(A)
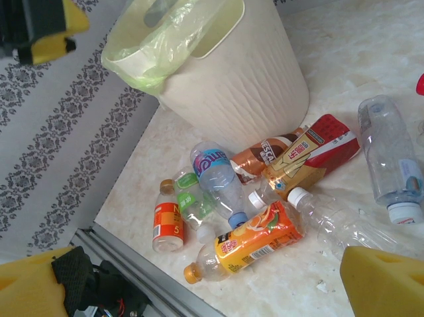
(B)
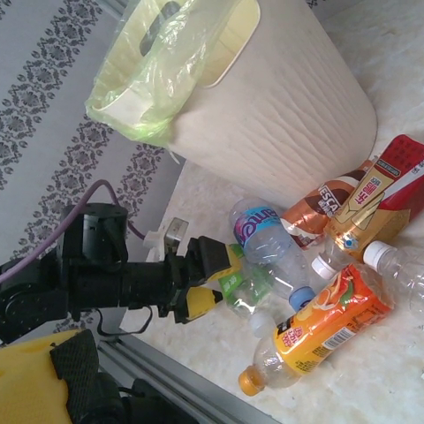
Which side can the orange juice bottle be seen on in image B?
Right
